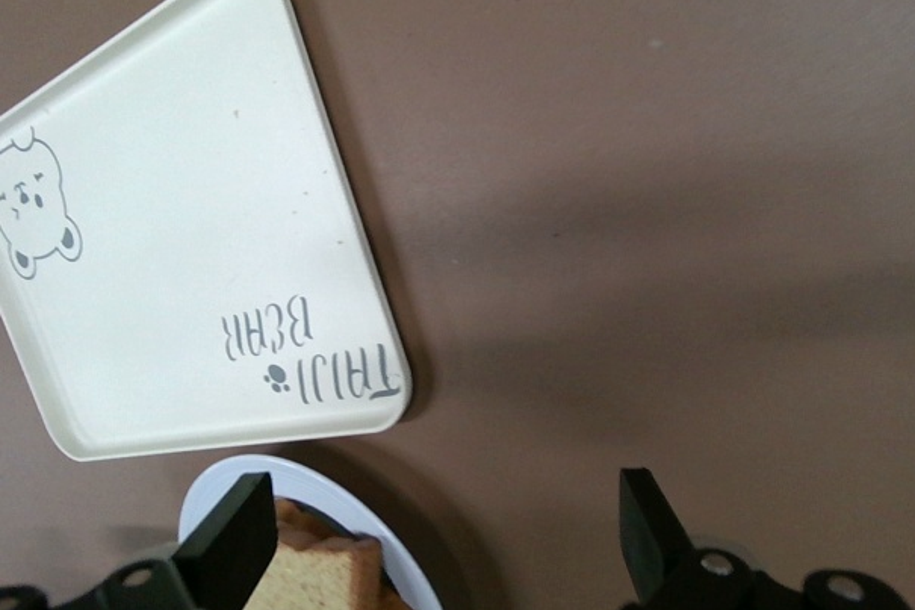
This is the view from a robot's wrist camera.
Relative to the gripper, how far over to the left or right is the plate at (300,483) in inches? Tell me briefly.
3.8 in to the left.
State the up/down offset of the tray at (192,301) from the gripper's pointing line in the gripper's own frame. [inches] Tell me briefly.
Looks like 0.4 in up.
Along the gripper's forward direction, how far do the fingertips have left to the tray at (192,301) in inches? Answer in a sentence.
I'd say 9.0 in.
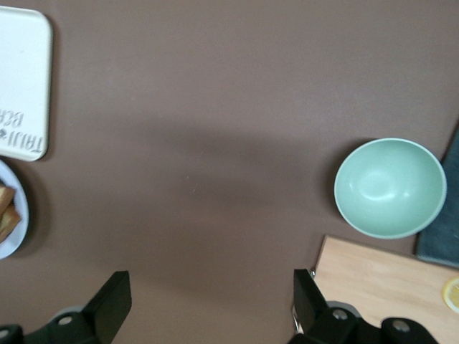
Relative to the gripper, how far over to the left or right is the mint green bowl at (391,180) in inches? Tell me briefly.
9.5 in to the right.
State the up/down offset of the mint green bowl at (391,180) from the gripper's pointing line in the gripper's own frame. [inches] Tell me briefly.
Looks like 0.9 in up.
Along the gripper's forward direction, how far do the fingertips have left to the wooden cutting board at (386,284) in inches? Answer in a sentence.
I'd say 9.3 in.
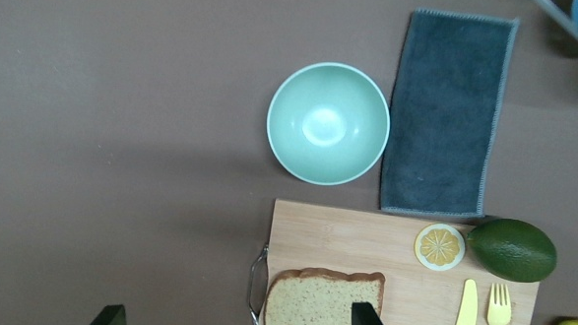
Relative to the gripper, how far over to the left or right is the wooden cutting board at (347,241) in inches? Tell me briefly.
4.5 in to the right.
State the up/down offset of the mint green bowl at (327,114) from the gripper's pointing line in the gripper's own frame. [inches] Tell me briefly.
Looks like 3.6 in up.
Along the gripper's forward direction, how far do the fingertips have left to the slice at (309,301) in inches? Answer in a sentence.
I'd say 11.5 in.
